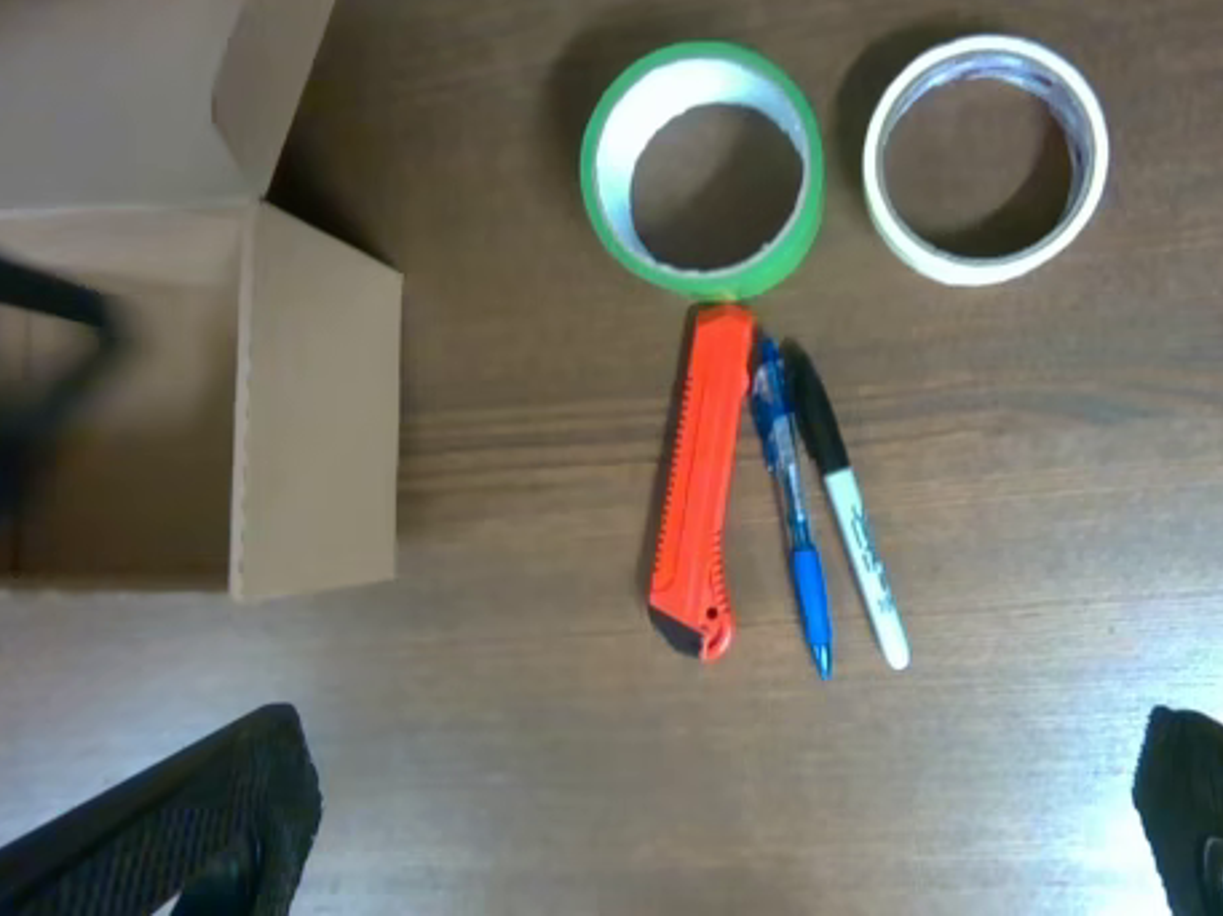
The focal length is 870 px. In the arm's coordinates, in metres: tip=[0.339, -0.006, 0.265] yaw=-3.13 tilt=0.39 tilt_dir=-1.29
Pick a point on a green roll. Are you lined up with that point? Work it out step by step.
Green roll: at (697, 73)
Going straight down, the gripper lands at: (809, 481)
Gap right in the picture ≈ -0.043 m
Gap up in the picture ≈ 0.160 m
Picture right, in the arm's axes = (cos(yaw), sin(yaw)) = (cos(-3.13), sin(-3.13)) = (-1.000, -0.012)
Picture up, in the arm's axes = (-sin(yaw), cos(yaw)) = (0.012, -1.000)
Move = gap right · picture right + gap up · picture up = -0.043 · (-1.000, -0.012) + 0.160 · (0.012, -1.000) = (0.045, -0.159) m
Goal = tip + move = (0.339, -0.006) + (0.045, -0.159) = (0.384, -0.165) m
Distance to move = √(0.045² + (-0.159)²) = 0.165 m
Lined up (within 0.02 m)? 0.165 ≥ 0.02, so no
